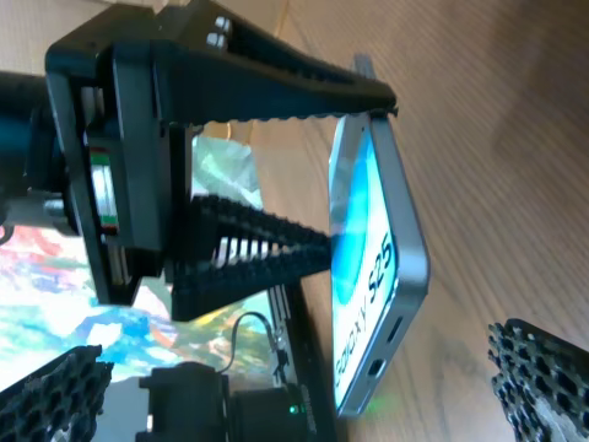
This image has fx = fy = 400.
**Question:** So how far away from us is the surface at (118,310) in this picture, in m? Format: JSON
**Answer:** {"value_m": 1.159}

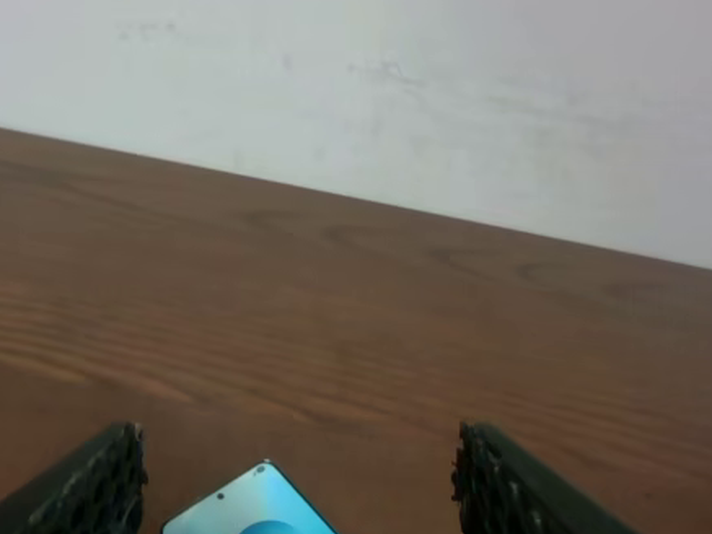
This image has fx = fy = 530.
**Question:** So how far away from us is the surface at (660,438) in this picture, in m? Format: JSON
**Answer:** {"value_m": 0.398}

